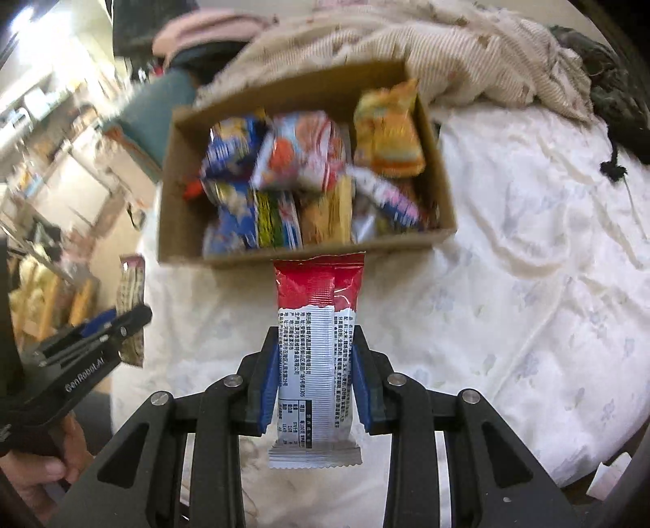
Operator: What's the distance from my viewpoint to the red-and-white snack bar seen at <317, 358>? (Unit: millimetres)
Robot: I'd estimate 101 mm.
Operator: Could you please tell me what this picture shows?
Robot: A black gripper holds a packaged snack bar above a white patterned sheet, with a cardboard box of assorted snacks behind it.
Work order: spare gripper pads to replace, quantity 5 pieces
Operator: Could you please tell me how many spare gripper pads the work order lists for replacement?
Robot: The work order lists 5 pieces.
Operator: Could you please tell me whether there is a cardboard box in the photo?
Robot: Yes, there is a cardboard box in the photo.
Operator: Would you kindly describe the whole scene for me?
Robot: In the foreground, a black gripper with blue pads holds a snack bar in a red and white wrapper. Behind it, an open cardboard box full of colourful snack packets rests on a white patterned sheet, with a crumpled striped cloth beyond. On the left, a hand is near another black device, and a cluttered part of the room is visible in the background.
